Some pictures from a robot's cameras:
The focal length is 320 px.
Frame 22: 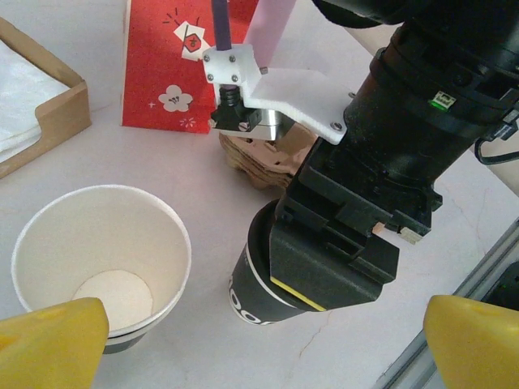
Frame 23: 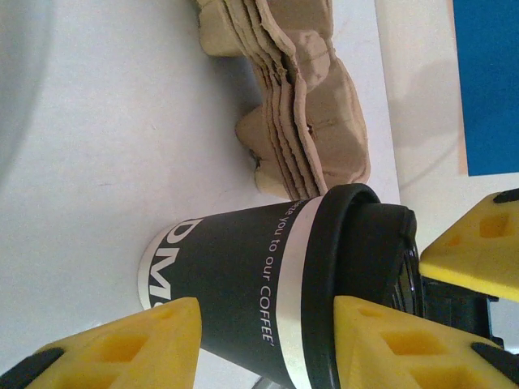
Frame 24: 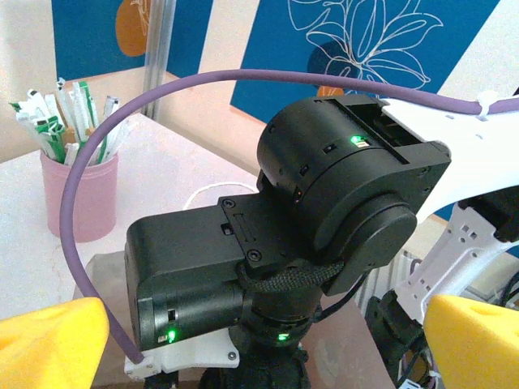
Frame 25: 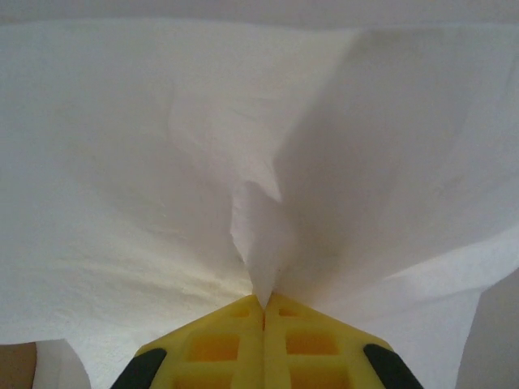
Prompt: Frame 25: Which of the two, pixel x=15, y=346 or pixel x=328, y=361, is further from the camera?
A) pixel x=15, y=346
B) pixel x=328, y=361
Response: A) pixel x=15, y=346

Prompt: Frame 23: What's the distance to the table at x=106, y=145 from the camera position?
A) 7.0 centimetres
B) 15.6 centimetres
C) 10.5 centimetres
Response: B) 15.6 centimetres

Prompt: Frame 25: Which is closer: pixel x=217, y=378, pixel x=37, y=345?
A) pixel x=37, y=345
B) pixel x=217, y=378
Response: B) pixel x=217, y=378

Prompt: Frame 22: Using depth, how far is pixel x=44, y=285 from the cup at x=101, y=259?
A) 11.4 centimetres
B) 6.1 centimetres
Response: B) 6.1 centimetres

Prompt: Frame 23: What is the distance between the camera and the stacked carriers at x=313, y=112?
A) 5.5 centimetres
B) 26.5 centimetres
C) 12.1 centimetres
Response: B) 26.5 centimetres

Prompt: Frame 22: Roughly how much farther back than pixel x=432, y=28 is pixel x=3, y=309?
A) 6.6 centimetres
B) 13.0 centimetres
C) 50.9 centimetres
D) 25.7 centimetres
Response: B) 13.0 centimetres

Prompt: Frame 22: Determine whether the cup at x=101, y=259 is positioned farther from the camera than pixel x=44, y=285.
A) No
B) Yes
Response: B) Yes

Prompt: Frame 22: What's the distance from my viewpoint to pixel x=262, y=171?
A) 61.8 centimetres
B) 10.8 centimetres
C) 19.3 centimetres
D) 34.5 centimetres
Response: D) 34.5 centimetres

